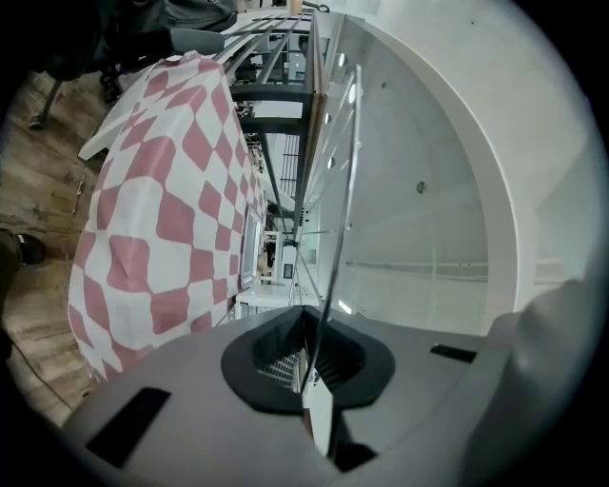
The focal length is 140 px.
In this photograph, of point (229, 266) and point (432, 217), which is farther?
point (432, 217)

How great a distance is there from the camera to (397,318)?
280.9cm

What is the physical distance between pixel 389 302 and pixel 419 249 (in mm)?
1594

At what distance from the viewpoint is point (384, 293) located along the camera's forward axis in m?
3.472

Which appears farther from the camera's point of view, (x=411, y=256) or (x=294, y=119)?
(x=411, y=256)

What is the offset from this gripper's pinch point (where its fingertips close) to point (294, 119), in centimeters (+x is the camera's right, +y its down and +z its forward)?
(-4.2, -56.1, 38.9)

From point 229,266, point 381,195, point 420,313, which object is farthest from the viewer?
point 381,195

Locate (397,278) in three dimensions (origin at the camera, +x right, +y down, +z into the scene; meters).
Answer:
(2.300, 0.939, 3.065)

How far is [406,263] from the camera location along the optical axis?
2.734 metres

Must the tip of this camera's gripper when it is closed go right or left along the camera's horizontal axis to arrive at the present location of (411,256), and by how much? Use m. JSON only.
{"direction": "right", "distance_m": 2.420}

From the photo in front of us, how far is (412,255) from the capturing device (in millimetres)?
2725

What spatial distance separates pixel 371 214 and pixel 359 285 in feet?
8.605

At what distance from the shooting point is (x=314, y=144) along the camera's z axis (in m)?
0.582

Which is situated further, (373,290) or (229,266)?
(373,290)

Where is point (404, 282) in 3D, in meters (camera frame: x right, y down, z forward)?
(2.322, 0.986, 2.791)

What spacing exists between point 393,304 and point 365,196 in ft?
12.259

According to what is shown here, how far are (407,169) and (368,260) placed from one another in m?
2.982

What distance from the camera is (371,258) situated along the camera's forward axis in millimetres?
4423

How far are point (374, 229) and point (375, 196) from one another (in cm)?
111.0

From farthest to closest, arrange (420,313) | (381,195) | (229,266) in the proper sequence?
(381,195) → (420,313) → (229,266)

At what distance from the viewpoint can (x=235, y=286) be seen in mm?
450

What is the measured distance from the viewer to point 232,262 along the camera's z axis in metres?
0.427

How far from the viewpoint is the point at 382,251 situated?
3884 mm

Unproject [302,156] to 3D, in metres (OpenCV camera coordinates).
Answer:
(-0.003, -0.429, 0.676)

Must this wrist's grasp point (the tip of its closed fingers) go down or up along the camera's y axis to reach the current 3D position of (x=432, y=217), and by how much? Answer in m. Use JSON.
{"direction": "up", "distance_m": 0.491}

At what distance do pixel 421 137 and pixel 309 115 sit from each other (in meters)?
3.656

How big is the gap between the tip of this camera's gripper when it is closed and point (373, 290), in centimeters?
473.0
